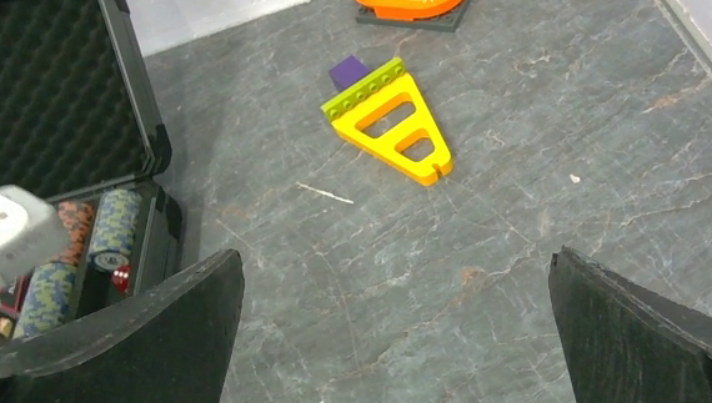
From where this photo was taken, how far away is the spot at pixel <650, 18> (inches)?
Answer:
20.3 in
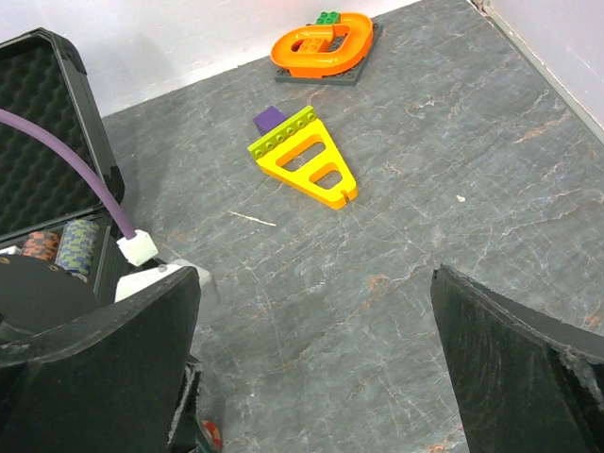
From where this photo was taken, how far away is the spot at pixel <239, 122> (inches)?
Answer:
22.9 in
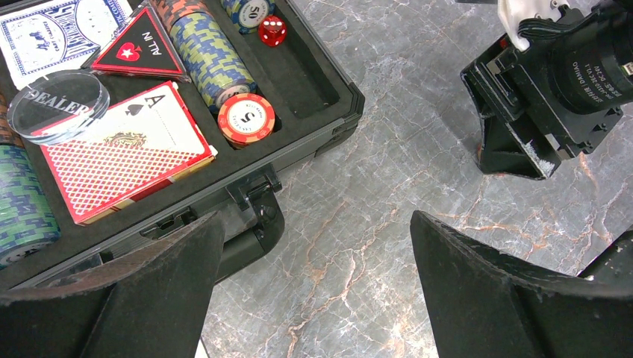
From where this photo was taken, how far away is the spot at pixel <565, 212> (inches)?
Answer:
12.2 in
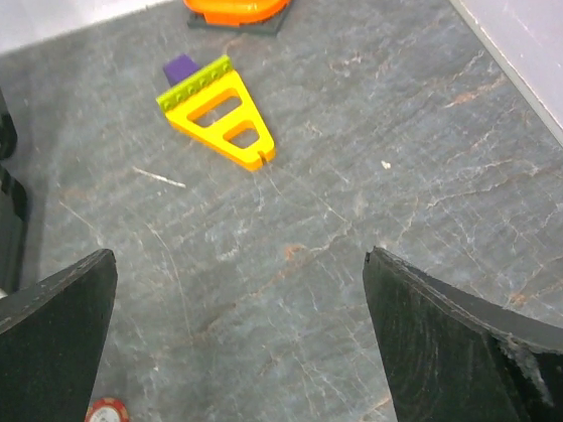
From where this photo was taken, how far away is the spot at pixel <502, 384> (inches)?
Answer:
2.9 in
